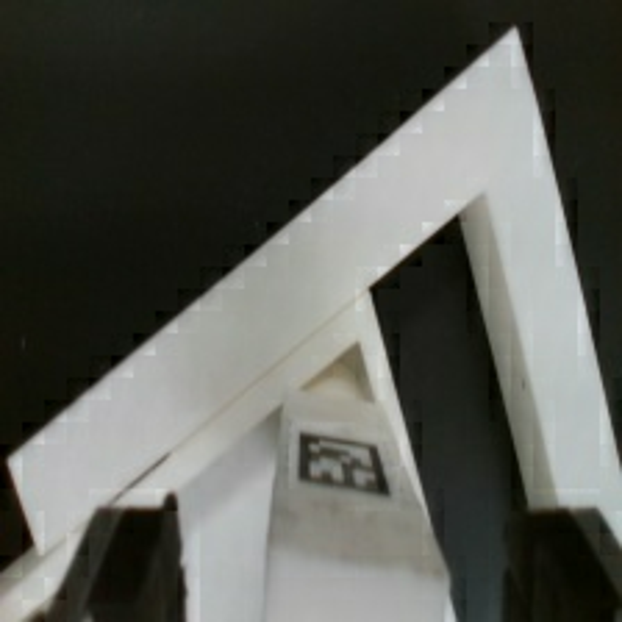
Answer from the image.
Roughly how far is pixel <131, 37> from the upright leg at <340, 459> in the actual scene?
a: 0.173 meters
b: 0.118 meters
b
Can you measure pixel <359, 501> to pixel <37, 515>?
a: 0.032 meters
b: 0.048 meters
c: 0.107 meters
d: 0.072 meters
c
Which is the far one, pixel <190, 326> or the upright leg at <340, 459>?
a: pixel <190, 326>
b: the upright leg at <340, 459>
a
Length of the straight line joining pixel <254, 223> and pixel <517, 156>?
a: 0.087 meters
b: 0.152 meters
a
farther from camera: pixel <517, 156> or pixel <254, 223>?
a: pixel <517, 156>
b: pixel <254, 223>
b
